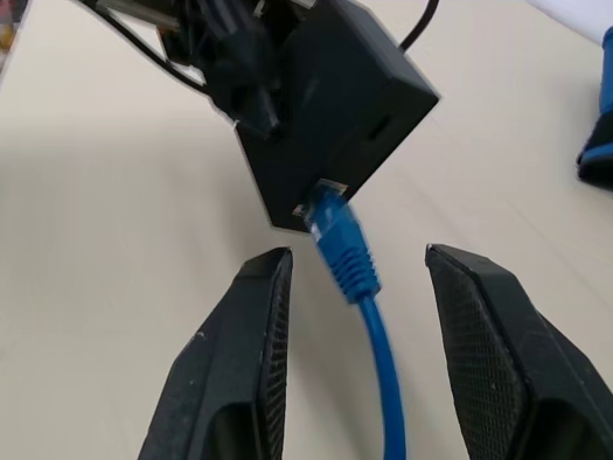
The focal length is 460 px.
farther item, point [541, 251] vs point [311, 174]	point [541, 251]
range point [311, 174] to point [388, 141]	0.025 m
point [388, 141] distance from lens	0.134 m
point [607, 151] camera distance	0.367 m
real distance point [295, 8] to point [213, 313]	0.137 m
